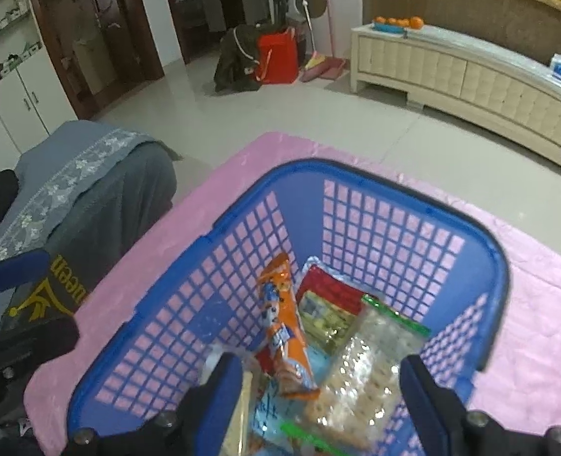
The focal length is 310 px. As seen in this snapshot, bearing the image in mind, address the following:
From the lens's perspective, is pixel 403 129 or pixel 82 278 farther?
pixel 403 129

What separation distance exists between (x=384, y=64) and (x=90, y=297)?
1488mm

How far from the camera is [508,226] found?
304 mm

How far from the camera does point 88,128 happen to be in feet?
2.595

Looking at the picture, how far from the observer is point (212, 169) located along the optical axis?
121.9cm

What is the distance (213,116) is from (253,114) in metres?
0.238

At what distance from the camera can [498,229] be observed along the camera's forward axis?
303 mm

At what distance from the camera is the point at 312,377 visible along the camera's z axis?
0.595ft

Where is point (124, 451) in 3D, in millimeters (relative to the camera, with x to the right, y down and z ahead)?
(-45, 56, 57)

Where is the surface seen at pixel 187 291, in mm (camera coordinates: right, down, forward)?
(-61, 39, 188)

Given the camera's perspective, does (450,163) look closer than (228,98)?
Yes

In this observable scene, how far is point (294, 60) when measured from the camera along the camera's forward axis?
5.364 ft

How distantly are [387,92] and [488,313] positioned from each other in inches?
63.89

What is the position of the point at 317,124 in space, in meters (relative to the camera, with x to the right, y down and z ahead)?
(0.157, -0.476, 1.324)

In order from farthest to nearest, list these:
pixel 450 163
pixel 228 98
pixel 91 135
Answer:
pixel 228 98 → pixel 450 163 → pixel 91 135

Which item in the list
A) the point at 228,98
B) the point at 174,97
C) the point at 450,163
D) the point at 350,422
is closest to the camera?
the point at 350,422

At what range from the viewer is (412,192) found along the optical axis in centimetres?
18.8

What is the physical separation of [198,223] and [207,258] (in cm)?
19.9

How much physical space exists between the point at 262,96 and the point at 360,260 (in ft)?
5.224

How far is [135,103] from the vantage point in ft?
6.733

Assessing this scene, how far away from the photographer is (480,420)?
0.056 meters

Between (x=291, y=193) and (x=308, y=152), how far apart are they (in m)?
0.233

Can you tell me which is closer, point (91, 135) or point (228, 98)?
point (91, 135)
